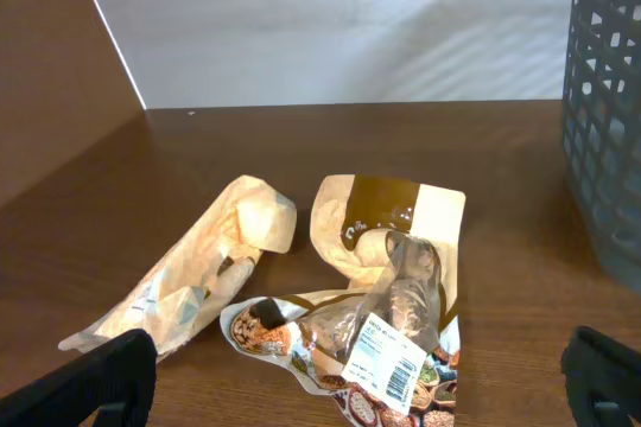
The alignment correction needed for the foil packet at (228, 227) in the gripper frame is 13 centimetres left and 9 centimetres down.
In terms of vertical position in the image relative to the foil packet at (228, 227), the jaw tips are further down.
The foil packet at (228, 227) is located 27 centimetres from the end effector's fingertips.
